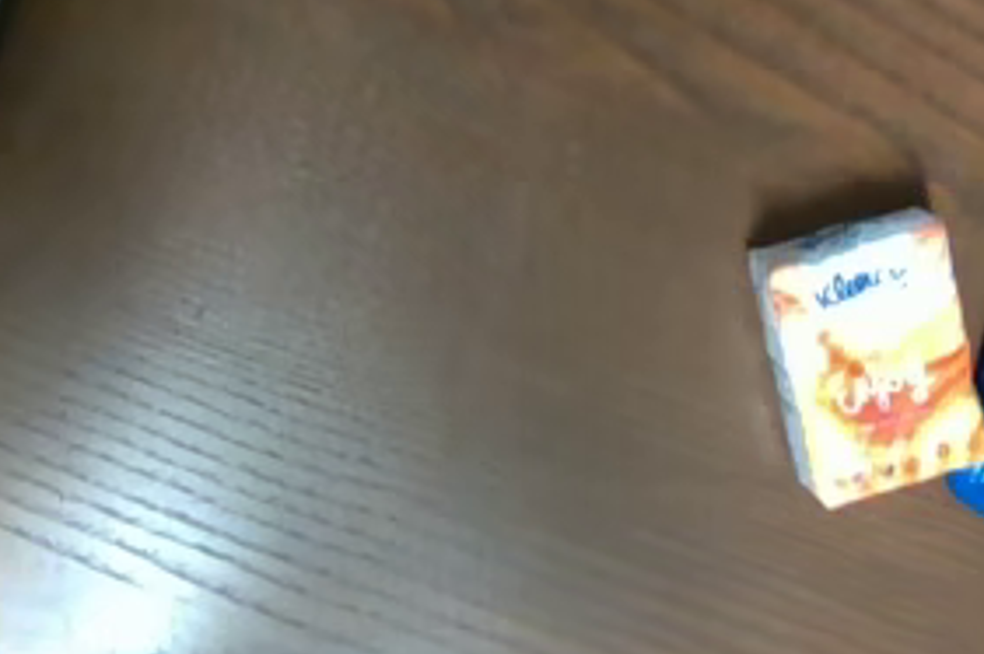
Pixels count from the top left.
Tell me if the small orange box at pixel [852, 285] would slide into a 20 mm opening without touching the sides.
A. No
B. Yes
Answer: A
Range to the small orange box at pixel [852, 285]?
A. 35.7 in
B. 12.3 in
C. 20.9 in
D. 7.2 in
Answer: B
